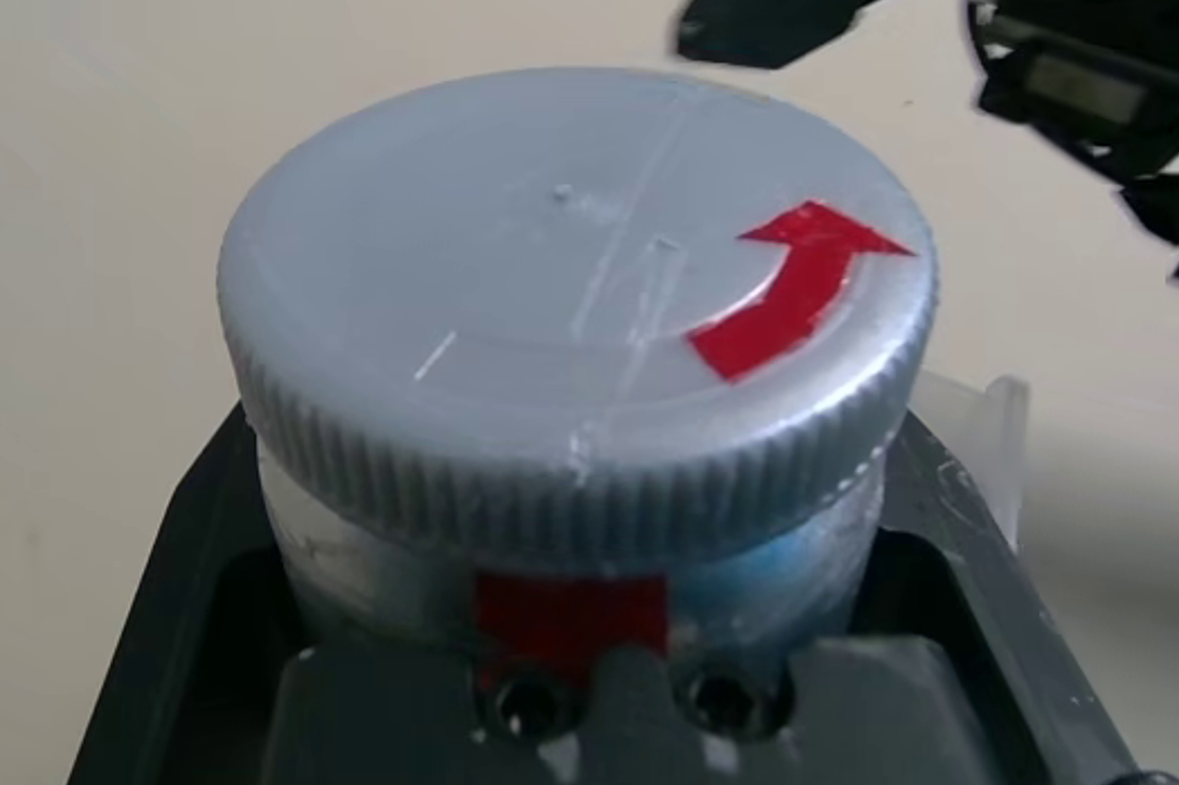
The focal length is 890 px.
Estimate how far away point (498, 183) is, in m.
0.077
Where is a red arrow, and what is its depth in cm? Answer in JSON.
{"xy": [824, 237], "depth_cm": 7.1}
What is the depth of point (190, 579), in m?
0.076
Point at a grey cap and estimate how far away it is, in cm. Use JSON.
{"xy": [563, 316], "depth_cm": 6.3}
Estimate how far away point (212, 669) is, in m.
0.073
